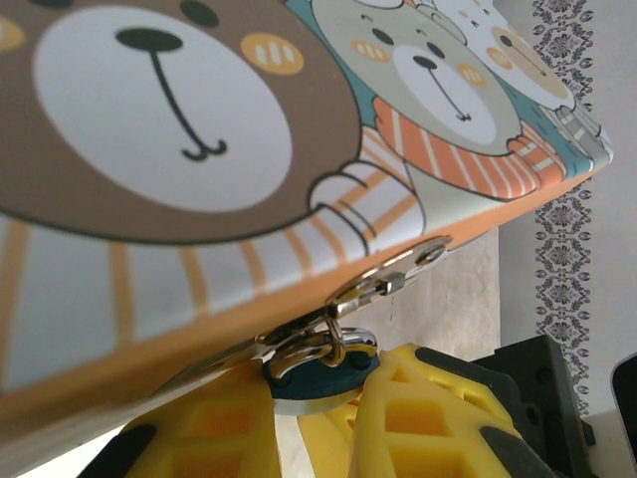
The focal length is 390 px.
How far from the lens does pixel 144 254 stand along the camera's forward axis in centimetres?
4.8

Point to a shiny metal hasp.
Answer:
(393, 280)

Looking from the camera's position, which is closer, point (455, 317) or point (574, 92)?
point (455, 317)

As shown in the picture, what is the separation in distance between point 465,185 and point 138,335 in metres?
0.07

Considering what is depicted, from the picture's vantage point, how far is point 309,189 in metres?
0.06

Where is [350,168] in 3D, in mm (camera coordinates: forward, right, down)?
(67, 7, -13)

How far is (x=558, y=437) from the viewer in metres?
0.13

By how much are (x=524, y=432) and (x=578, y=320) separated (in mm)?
562

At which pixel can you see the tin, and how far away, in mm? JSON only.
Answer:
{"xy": [200, 149], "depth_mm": 56}

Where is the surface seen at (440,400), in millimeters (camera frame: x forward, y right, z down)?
(72, 24, 29)

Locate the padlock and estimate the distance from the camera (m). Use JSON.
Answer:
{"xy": [317, 386], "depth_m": 0.082}

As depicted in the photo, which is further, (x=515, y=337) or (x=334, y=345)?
(x=515, y=337)

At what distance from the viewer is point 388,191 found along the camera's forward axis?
69 millimetres

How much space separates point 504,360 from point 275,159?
0.14m

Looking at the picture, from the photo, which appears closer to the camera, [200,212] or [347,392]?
[200,212]

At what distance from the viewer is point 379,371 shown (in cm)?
8.5

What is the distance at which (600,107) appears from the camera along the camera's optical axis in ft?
1.72

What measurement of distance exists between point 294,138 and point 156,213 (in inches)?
1.02

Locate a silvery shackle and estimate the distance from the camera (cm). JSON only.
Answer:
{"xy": [348, 340], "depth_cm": 8.9}

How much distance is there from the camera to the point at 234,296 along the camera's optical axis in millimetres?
50

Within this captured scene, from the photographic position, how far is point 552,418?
134mm
